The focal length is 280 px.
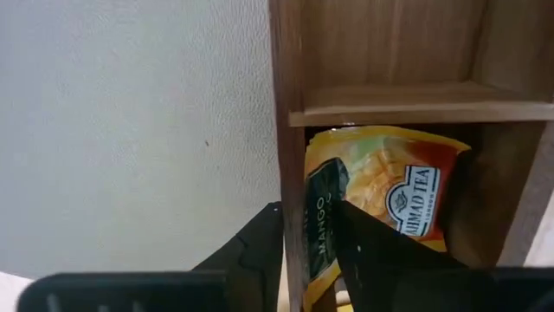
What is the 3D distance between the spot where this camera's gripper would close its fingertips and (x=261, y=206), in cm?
5.1

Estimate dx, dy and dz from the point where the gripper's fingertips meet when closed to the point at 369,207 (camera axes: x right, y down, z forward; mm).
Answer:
(26, 1, 3)

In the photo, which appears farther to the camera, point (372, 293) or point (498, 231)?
point (498, 231)

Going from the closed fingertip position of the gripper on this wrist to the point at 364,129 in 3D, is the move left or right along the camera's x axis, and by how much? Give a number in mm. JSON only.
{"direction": "right", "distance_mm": 20}

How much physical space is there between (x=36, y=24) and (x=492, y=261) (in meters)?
0.212

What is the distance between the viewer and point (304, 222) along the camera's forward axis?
9.5cm

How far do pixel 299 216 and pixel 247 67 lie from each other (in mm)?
69

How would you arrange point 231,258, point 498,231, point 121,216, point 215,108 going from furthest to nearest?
point 121,216, point 215,108, point 498,231, point 231,258

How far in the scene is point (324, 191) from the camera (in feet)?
0.328

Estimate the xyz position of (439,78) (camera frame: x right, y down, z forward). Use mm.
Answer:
(65, -33, 113)

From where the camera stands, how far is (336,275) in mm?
108

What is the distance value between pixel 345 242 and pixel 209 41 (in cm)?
9.6

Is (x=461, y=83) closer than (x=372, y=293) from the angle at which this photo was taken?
No

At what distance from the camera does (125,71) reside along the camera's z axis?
128mm

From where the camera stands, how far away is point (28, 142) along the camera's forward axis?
15.0cm

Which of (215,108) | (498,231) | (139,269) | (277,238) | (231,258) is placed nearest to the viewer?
(231,258)

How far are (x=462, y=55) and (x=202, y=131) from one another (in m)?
0.117

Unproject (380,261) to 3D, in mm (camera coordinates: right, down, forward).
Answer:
(23, 24, 64)

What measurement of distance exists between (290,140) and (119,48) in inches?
3.70

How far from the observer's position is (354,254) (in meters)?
0.081

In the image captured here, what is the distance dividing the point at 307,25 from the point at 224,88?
45 mm

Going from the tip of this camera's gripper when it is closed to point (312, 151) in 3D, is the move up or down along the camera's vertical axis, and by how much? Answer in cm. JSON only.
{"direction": "up", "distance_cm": 2.2}

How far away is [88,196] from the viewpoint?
16.3 cm

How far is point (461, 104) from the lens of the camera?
87 mm

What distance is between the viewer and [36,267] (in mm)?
198

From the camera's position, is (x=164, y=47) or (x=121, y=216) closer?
(x=164, y=47)

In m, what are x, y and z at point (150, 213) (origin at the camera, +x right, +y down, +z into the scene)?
(-0.076, 0.032, 0.165)
